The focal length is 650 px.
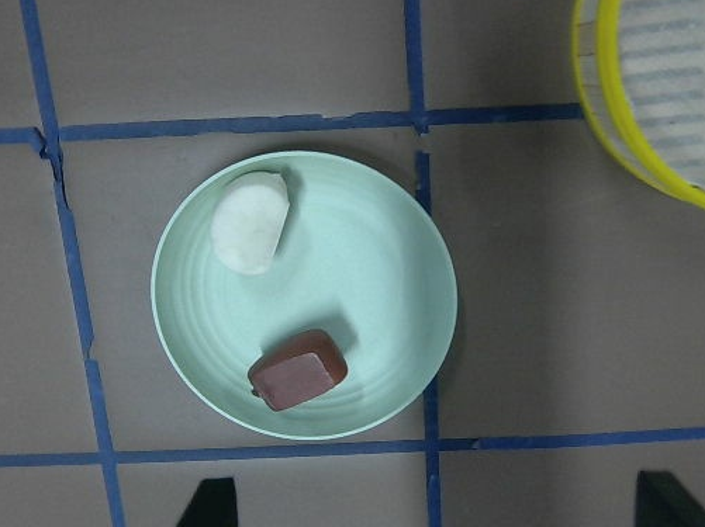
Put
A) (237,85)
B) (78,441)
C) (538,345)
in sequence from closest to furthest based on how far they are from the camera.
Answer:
(237,85), (538,345), (78,441)

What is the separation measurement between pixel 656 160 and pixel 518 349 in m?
0.165

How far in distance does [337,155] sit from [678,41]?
21.7 centimetres

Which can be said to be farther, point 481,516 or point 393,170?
point 481,516

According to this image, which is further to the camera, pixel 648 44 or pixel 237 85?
pixel 237 85

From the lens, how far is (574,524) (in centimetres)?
49.5

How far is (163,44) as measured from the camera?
1.360 feet

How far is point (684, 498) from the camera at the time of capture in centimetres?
12.8

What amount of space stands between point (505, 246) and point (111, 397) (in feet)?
0.990

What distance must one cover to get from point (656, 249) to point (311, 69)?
0.852 ft

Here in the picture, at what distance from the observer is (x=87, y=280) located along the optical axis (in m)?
0.459

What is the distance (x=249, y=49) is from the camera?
41.3cm

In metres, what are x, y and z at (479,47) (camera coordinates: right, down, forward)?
(0.080, -0.136, 0.406)

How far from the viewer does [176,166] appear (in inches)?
17.15

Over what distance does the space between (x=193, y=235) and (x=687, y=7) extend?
12.96 inches

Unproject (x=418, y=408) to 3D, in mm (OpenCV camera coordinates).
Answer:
(48, 106, 475)

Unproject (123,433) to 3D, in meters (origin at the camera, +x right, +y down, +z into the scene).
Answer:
(-0.169, 0.126, 0.490)

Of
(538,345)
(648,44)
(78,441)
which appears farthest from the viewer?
(78,441)

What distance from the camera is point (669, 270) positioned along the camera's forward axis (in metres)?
0.439

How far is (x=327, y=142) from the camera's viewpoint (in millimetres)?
427

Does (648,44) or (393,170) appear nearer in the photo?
(648,44)

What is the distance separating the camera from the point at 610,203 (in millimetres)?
429

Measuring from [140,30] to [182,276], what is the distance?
157 mm
